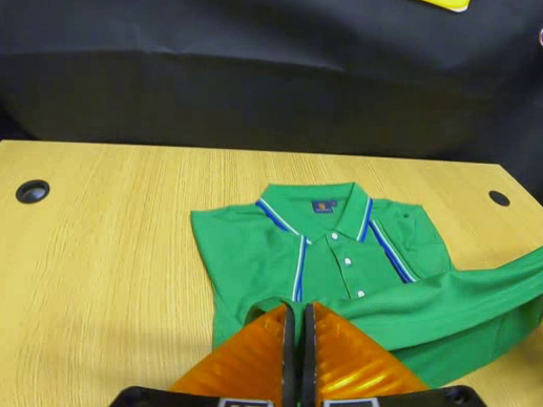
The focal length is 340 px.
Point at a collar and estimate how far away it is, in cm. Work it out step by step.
Position in the image: (288, 198)
Endpoints: (259, 206), (369, 212)
Size in the image = sqrt((369 - 259)^2 + (212 - 206)^2) = 110 px
Physical size: about 15.1 cm
Depth = focal length * physical size / size in the image = 340 * 15.1 / 110 = 46.7 cm
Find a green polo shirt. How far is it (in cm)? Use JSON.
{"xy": [334, 245], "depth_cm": 38.4}
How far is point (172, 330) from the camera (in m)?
0.252
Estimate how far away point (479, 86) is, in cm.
54.5
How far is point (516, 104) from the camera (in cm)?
59.4
